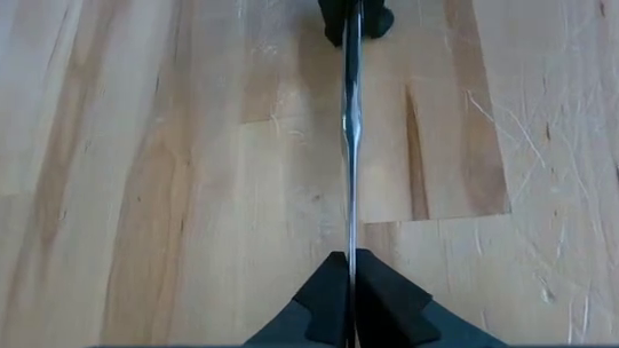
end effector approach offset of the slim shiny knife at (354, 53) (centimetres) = 4.6
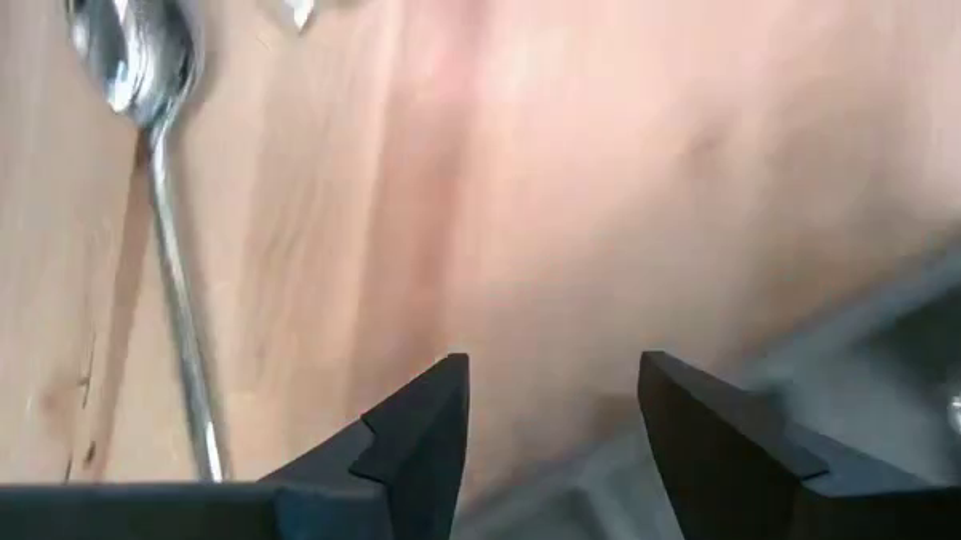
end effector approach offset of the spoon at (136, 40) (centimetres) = 10.0
